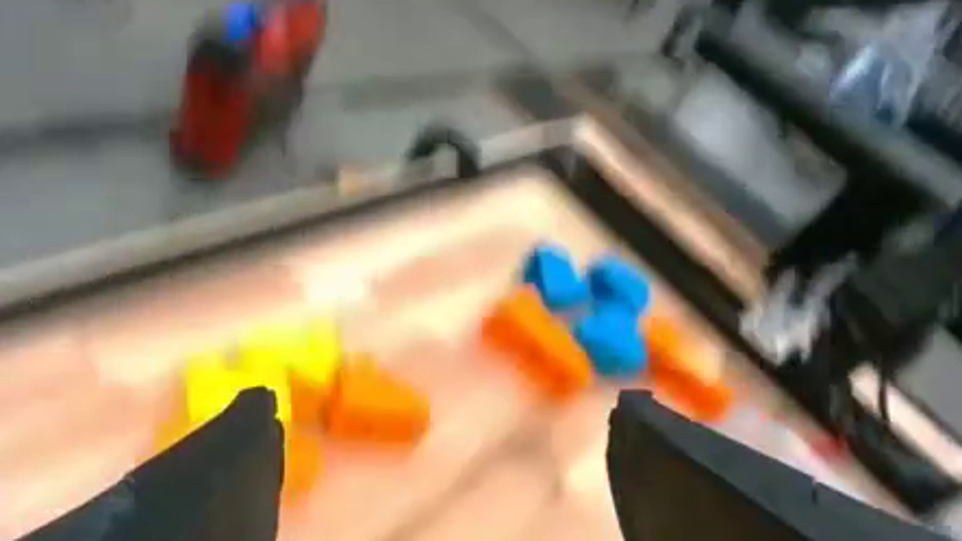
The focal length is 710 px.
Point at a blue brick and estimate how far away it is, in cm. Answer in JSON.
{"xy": [622, 290], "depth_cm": 66.1}
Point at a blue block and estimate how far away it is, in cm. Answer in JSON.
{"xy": [548, 270], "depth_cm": 63.5}
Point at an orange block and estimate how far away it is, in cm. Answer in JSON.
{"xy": [524, 331], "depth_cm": 57.6}
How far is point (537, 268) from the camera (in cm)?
64.4
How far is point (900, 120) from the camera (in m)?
0.961
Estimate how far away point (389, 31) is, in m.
2.831
